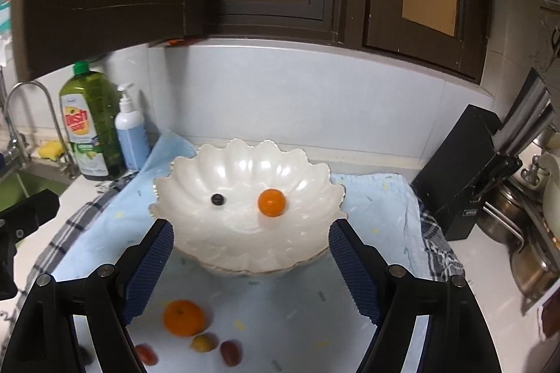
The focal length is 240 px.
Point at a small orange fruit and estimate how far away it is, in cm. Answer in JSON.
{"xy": [271, 203], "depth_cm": 36.5}
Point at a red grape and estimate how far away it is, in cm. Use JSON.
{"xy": [230, 352], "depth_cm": 19.0}
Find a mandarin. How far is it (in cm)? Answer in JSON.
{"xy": [184, 317], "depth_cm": 20.6}
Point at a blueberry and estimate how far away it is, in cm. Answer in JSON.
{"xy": [217, 199], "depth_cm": 39.2}
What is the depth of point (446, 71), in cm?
39.3
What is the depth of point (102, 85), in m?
0.371
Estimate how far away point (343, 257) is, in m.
0.094
